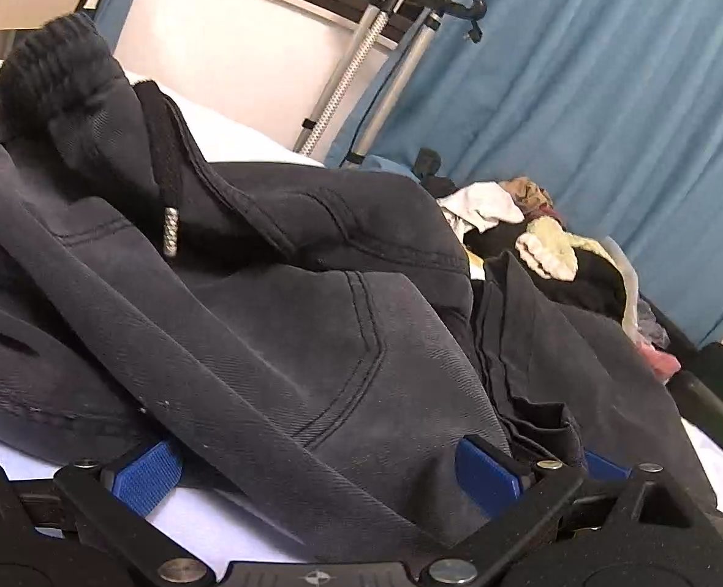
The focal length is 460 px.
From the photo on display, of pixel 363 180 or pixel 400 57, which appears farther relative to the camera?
pixel 400 57

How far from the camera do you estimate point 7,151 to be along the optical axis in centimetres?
17.6

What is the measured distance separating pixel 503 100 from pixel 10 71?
137.5cm

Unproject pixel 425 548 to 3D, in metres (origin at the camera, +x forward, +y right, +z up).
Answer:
(0.119, 0.020, -0.073)

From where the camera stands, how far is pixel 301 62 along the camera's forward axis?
1.354m

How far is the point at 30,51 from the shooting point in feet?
0.544

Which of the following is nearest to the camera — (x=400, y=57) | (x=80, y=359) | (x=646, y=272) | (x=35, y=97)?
(x=80, y=359)

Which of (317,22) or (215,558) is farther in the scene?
(317,22)

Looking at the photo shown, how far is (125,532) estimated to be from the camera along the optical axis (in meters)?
0.063

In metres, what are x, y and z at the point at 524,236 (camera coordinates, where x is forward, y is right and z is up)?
(1.073, 0.399, 0.142)

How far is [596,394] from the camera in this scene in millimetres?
329

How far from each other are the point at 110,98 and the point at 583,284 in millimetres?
1070

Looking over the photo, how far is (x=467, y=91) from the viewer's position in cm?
130.2

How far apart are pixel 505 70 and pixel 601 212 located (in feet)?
1.864

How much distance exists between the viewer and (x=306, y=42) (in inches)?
52.14

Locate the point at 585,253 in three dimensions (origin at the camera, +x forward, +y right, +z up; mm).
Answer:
(1108, 590, 113)

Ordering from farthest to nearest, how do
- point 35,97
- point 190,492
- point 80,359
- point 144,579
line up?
1. point 35,97
2. point 190,492
3. point 80,359
4. point 144,579

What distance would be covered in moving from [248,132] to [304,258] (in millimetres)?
287

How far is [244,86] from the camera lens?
1397mm

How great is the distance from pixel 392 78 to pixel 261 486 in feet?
3.542

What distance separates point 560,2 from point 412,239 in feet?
4.453

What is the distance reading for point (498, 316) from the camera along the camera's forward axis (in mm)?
321

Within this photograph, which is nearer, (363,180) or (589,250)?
(363,180)
